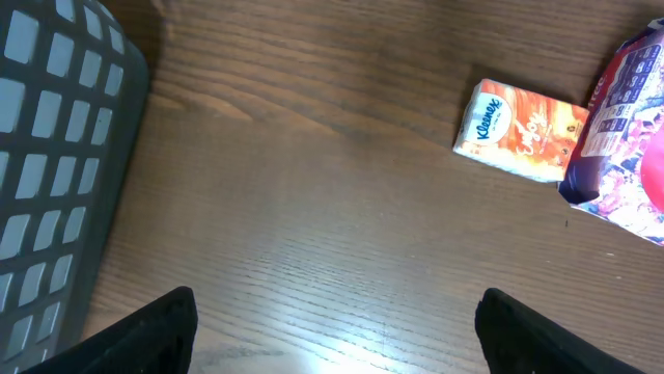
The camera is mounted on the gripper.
Q1. pointing at the orange pack: required horizontal and vertical move
I need it in millimetres. Just the number. Count right and down as positive.
A1. (+129, -9)

Q2. What is the remaining forward travel for the fingers to reach the orange pack? I need it in millimetres. Just the number.
A2. 154

